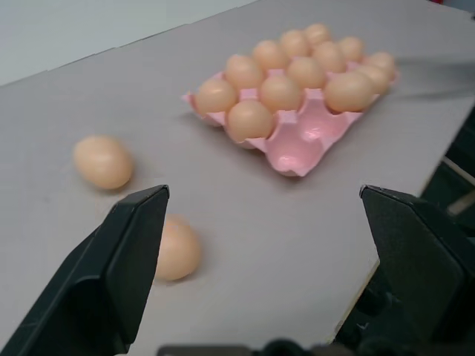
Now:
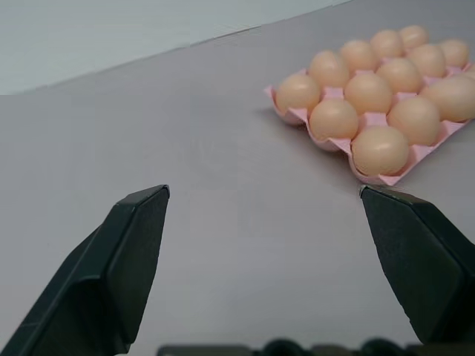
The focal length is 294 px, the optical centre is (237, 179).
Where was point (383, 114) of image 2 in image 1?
[293, 111]
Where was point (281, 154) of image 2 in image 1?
[205, 157]
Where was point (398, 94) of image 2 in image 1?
[306, 91]
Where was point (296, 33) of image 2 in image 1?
[213, 33]
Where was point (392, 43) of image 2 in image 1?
[299, 42]
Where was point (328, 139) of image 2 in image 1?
[245, 140]
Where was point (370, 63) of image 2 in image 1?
[281, 62]
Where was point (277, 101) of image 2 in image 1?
[196, 106]
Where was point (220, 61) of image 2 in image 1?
[138, 66]
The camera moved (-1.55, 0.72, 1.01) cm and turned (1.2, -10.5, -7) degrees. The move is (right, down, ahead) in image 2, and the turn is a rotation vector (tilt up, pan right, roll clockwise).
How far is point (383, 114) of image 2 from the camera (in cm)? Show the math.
In image 1: (293, 111)
Lens distortion: small
Without the rotation = (293, 111) rotated by (-1.2, 10.5, 7) degrees = (359, 125)
Parallax in x = 359 - 383 = -24 px
Pixels from centre = 359 - 237 = 122 px
Depth = (focal length * move right - pixels from centre * move ahead) / parallax = (294 * (-1.55) - 122 * 1.01) / (-24) = (-455.7 - 123.22) / (-24) = -578.92 / (-24) = 24.1 cm
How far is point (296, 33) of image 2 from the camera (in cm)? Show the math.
In image 1: (213, 33)
Lens distortion: small
Without the rotation = (213, 33) rotated by (-1.2, 10.5, 7) degrees = (284, 41)
Parallax in x = 284 - 296 = -12 px
Pixels from centre = 284 - 237 = 47 px
Depth = (focal length * move right - pixels from centre * move ahead) / parallax = (294 * (-1.55) - 47 * 1.01) / (-12) = (-455.7 - 47.47) / (-12) = -503.17 / (-12) = 41.9 cm
